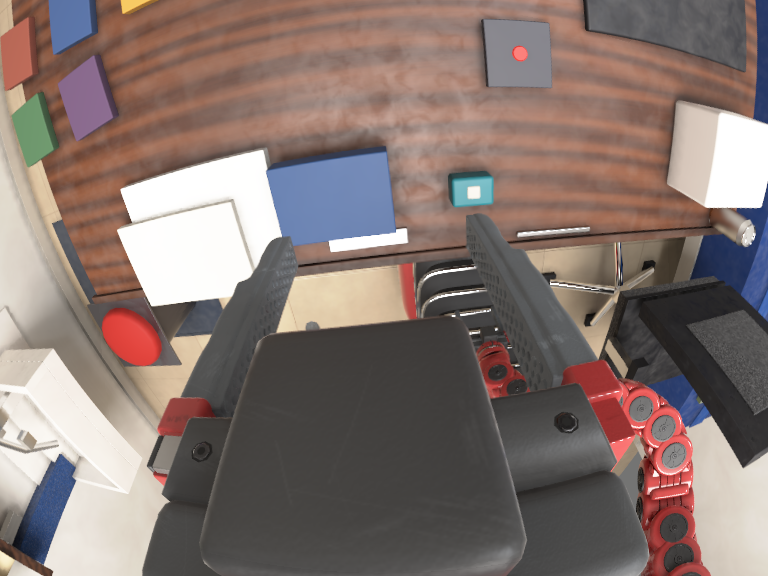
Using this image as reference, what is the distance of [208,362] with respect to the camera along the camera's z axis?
9.4 centimetres

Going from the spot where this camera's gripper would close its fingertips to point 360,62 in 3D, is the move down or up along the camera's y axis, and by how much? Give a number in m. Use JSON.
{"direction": "up", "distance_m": 0.315}

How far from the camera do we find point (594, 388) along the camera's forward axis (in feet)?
0.229

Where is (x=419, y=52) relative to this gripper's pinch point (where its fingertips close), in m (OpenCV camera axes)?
(0.055, -0.331, 0.296)

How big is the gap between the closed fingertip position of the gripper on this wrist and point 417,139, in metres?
0.433

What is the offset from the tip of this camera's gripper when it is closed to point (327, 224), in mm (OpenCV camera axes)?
(-84, -75, 378)

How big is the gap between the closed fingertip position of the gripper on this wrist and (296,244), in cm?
42.1

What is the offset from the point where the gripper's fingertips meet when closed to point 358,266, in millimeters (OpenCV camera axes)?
(-44, -17, 487)

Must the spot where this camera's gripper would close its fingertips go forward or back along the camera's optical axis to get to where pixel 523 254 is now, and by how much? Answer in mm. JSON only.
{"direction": "back", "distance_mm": 43}

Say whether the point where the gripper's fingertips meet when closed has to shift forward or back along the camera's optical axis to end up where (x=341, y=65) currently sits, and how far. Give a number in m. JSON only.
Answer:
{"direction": "forward", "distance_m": 0.304}

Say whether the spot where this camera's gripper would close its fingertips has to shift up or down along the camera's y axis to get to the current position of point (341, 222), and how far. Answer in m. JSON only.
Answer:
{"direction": "up", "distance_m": 0.078}

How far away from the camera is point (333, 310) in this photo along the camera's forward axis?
1689mm

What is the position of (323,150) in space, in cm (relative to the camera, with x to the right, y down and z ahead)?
(-9.7, -21.9, 54.5)

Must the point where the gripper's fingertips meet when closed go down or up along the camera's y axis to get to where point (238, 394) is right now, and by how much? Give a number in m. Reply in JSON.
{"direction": "down", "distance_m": 0.052}

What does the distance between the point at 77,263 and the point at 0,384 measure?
83.8 centimetres

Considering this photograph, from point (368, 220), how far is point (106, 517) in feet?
7.827

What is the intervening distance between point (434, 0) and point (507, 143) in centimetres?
26.0

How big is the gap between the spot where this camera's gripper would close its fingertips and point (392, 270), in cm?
141.3

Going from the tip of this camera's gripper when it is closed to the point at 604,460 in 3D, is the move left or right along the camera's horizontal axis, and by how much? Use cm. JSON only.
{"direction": "right", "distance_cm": 3.8}

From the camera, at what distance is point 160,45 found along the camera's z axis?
42.0cm
